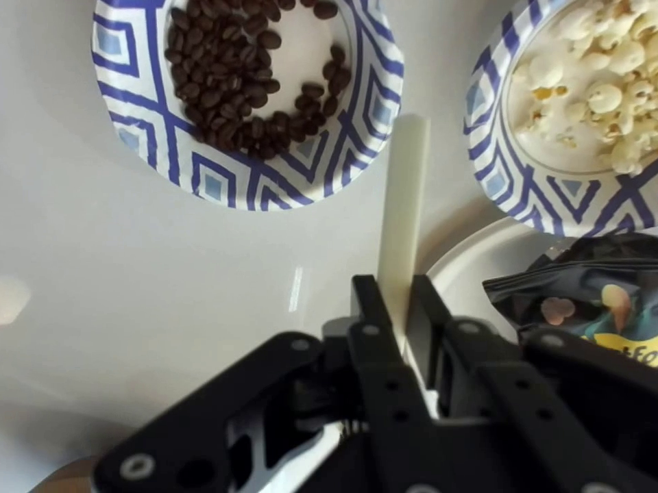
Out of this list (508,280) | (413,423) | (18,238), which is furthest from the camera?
(18,238)

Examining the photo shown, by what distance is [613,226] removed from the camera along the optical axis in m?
0.276

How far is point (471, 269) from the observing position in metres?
0.329

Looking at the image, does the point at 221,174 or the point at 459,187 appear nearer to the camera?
the point at 221,174

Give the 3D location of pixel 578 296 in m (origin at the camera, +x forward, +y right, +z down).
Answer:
(0.292, 0.141, 0.029)

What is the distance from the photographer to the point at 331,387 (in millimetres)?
121

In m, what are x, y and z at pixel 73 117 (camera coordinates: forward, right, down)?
(0.292, -0.152, -0.077)

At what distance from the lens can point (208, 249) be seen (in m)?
0.350

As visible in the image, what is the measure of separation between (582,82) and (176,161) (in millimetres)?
215

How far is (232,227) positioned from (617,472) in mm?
287

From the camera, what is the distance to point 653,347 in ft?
0.955

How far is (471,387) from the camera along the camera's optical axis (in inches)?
4.33

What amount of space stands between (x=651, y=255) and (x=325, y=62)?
0.205m

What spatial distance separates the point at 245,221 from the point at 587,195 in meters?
0.204

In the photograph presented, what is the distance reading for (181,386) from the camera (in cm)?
45.0

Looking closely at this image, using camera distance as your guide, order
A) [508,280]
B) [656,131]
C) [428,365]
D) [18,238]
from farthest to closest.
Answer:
[18,238] > [508,280] > [656,131] > [428,365]

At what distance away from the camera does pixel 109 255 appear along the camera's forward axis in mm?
356

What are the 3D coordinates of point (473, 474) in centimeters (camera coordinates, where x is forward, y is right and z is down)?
(8.4, 2.4, 3.8)

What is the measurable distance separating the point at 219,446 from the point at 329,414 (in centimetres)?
4.1

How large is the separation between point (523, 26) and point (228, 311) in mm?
274

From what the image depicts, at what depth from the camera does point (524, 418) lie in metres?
0.090

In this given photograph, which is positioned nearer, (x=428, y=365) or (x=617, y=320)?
(x=428, y=365)

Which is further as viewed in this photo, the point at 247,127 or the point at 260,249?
the point at 260,249
